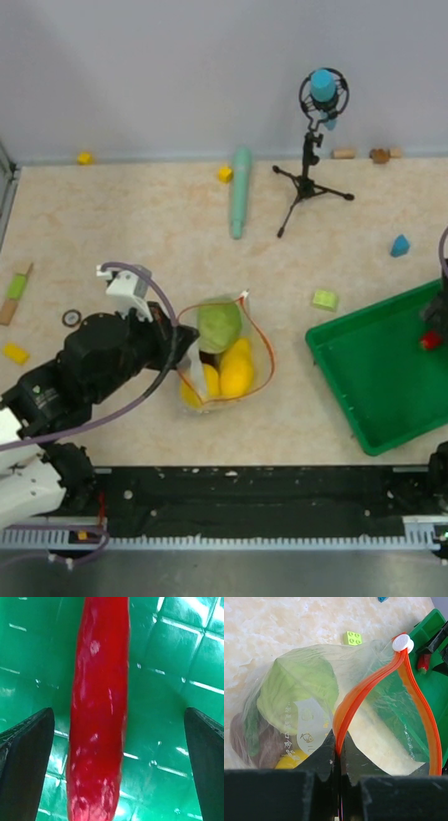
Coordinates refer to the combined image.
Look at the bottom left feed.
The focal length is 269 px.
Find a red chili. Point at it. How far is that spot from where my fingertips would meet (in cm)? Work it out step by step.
Where the fingertips would meet: pixel (119, 713), depth ~ 14.9 cm
Red chili: pixel (102, 674), depth ~ 12.2 cm
Forward = object depth - fingertip depth = 12.2 - 14.9 = -2.7 cm
Right of the fingertips ~ -0.7 cm
Down from the fingertips ~ -2.1 cm
Total distance = sqrt(forward**2 + right**2 + down**2) = sqrt((-2.7)**2 + (-0.7)**2 + (-2.1)**2) = 3.5 cm
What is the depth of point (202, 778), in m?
0.12
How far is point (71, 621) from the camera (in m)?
0.14
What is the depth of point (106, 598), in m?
0.12
